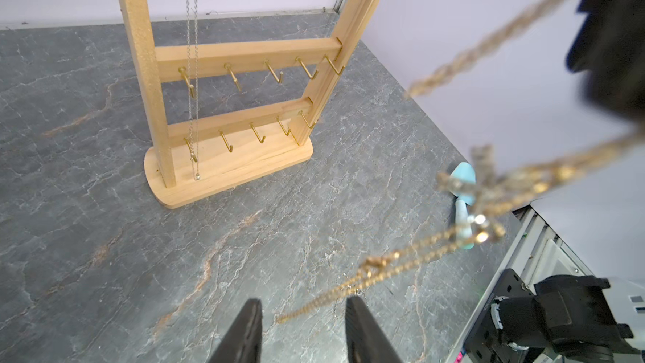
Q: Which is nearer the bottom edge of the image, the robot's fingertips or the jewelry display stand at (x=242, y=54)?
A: The robot's fingertips.
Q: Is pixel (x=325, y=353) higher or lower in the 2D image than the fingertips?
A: Lower.
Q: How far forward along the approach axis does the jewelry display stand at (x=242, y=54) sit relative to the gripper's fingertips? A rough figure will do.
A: 19 cm.
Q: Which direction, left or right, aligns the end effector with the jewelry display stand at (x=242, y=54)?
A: Left.
